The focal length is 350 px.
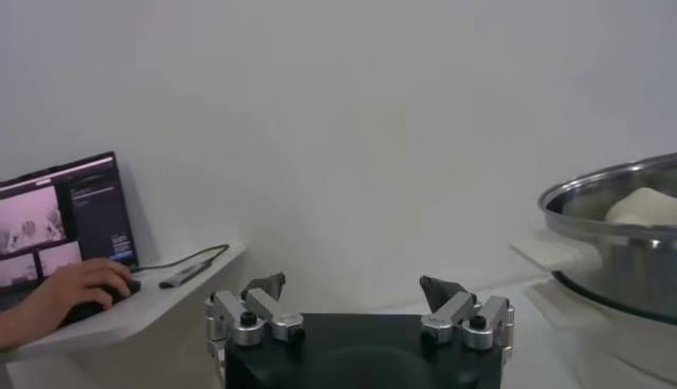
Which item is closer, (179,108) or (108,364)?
(179,108)

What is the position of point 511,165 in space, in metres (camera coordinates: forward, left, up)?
(0.640, -0.316, 0.056)

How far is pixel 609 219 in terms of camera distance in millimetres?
400

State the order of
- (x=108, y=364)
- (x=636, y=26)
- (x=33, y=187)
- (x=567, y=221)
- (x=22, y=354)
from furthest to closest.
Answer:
1. (x=108, y=364)
2. (x=33, y=187)
3. (x=636, y=26)
4. (x=22, y=354)
5. (x=567, y=221)

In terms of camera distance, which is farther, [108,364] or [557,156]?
[108,364]

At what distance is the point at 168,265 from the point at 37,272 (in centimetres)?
34.3

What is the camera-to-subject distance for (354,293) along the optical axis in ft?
2.347

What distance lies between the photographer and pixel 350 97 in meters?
0.664

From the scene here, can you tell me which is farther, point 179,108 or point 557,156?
point 179,108

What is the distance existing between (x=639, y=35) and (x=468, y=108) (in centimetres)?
29.6

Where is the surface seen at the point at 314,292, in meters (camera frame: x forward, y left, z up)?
(0.728, 0.053, -0.201)

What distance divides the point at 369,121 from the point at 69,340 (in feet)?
1.834

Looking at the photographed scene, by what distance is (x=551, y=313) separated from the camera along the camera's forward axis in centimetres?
32.9

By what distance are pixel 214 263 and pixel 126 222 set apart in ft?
0.939

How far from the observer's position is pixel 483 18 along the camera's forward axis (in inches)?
24.00

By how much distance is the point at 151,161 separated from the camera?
29.14 inches

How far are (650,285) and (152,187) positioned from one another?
80.8 centimetres

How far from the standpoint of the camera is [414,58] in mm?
638

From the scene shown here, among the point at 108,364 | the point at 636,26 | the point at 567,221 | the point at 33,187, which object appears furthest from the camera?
the point at 108,364

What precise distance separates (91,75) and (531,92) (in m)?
0.883

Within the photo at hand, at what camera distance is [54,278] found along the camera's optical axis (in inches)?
18.95

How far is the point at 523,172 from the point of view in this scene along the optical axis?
0.639 metres

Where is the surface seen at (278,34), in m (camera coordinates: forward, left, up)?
(0.667, 0.118, 0.311)
